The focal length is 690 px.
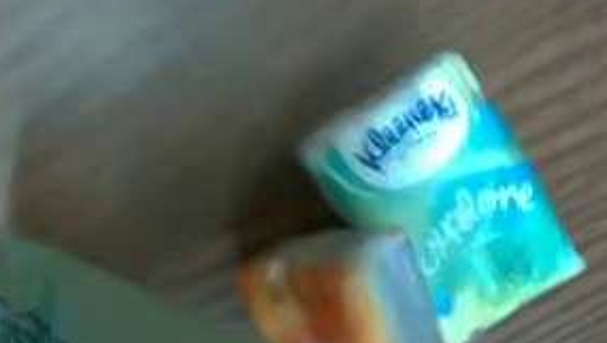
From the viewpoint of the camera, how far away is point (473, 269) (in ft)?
0.652

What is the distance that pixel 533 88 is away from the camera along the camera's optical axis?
0.227 meters

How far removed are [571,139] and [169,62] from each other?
128 mm

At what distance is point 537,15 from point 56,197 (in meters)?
0.157

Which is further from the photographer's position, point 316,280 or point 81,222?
point 81,222

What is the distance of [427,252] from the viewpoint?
196 millimetres

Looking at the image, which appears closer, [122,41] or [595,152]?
[122,41]

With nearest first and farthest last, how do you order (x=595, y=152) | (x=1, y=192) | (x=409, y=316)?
1. (x=409, y=316)
2. (x=1, y=192)
3. (x=595, y=152)

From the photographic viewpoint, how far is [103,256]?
0.211 m

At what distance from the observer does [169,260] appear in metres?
0.215

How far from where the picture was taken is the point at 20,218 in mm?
206

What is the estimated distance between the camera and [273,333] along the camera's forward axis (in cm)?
20.0

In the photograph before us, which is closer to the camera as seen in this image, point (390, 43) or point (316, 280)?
point (316, 280)

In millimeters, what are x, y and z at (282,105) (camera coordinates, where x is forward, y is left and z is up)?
(215, 7, 20)

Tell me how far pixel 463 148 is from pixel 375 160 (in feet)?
0.077

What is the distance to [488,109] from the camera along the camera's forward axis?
19.6 cm

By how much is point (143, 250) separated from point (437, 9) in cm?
11.6

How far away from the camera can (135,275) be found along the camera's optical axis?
0.214m

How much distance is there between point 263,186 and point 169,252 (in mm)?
36

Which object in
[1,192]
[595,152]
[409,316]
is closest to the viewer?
[409,316]

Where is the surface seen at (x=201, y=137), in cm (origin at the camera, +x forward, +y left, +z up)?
(21.2, 3.2, 1.0)

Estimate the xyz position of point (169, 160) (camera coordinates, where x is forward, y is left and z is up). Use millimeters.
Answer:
(211, 42, 3)

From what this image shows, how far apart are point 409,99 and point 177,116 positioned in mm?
69
